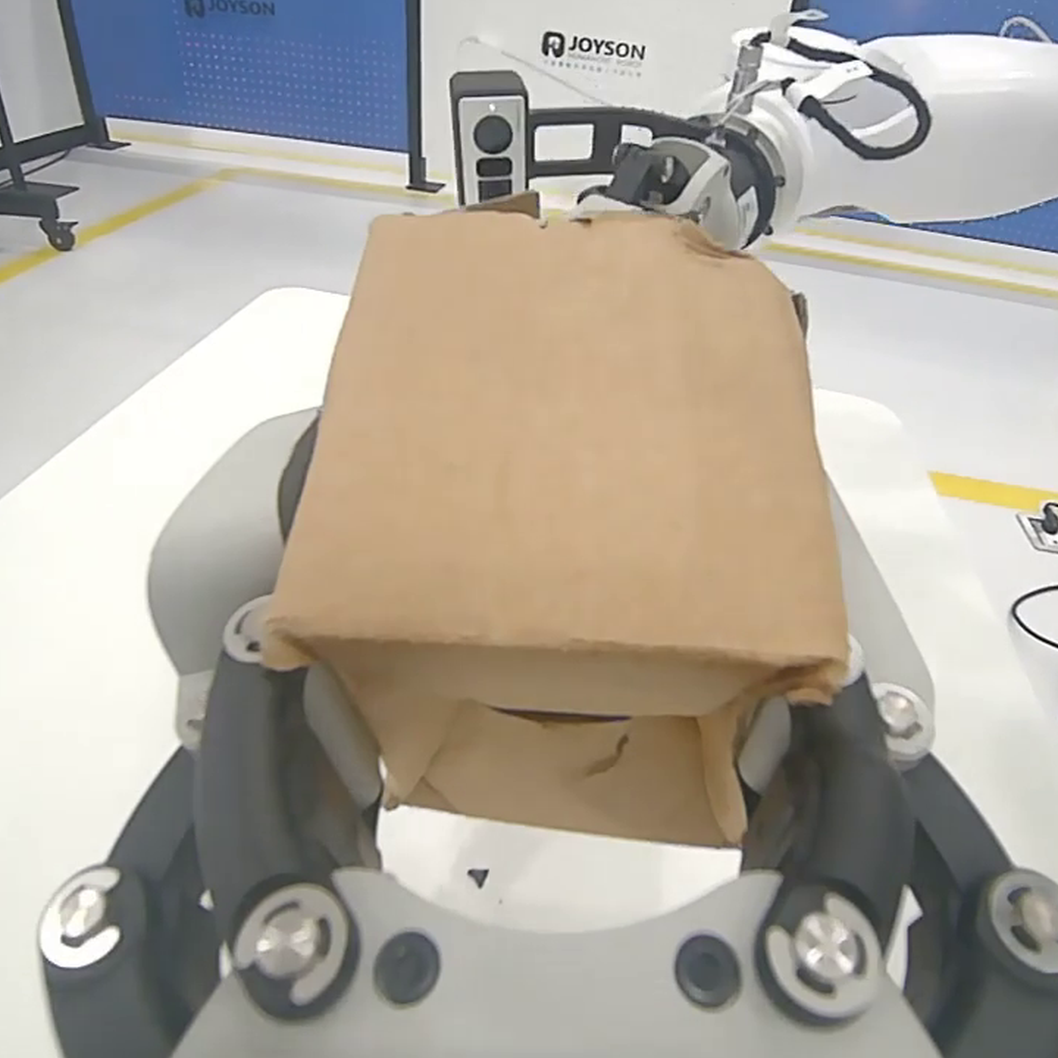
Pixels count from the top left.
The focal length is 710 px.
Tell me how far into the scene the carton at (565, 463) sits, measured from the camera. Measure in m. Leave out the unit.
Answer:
0.095
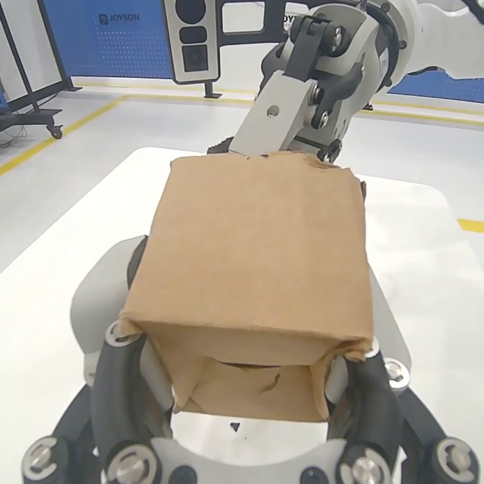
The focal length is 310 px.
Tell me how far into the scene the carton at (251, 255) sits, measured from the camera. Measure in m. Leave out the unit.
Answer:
0.097
